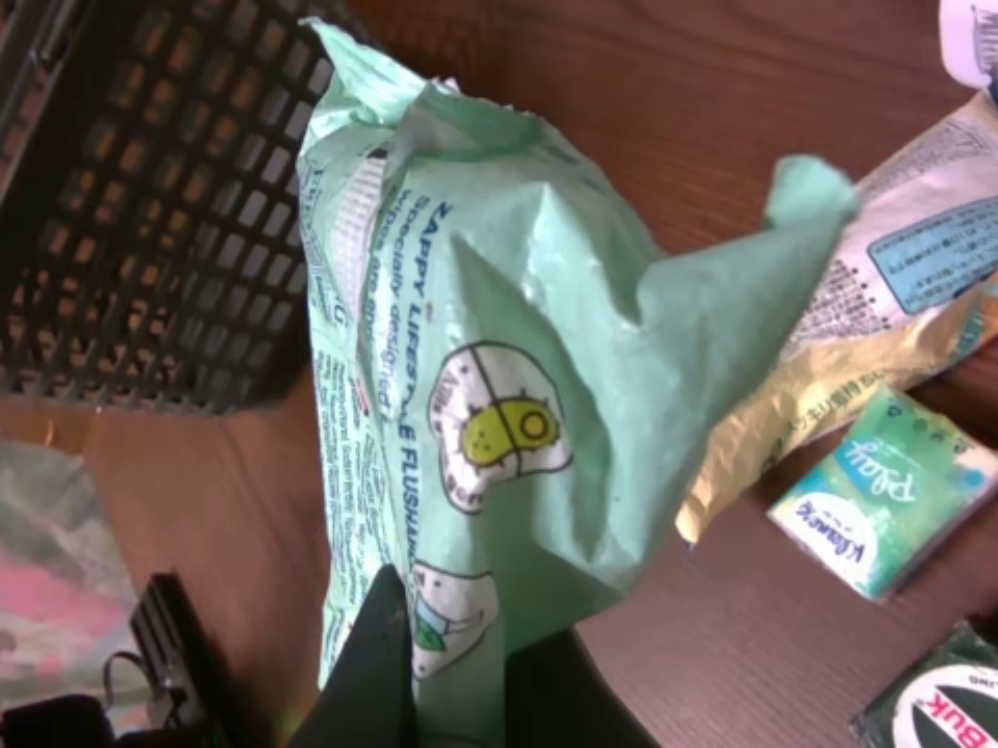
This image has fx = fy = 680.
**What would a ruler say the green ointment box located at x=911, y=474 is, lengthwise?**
71 millimetres

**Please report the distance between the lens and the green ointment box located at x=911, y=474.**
255 millimetres

